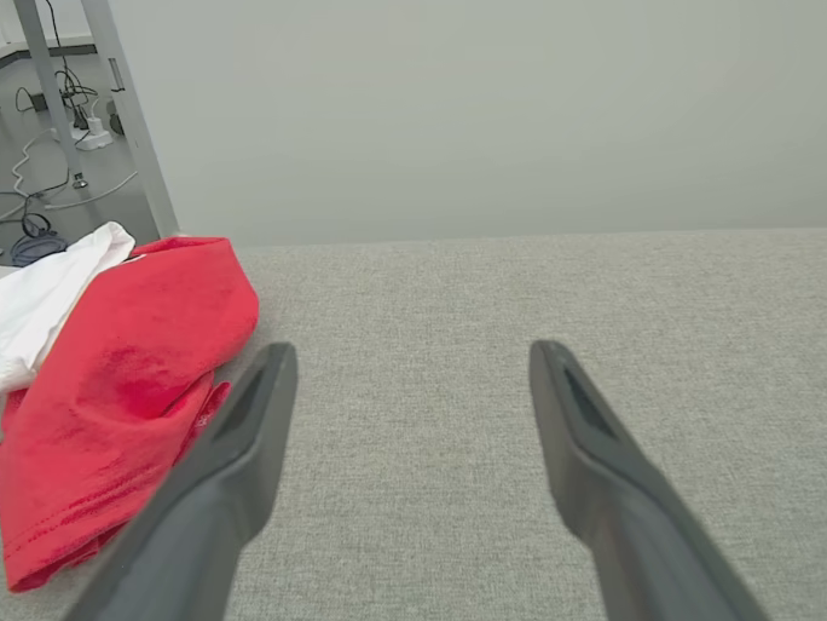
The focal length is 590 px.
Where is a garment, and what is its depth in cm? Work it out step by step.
Position in the image: (116, 406)
Edges: (4, 555), (228, 242)
Size in the image = sqrt((228 - 4)^2 + (555 - 242)^2) = 385 px
Physical size ≈ 18.9 cm
Depth = focal length * physical size / size in the image = 590 * 18.9 / 385 = 29.0 cm
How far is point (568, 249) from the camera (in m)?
0.435
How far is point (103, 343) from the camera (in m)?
0.265
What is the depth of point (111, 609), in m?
0.062
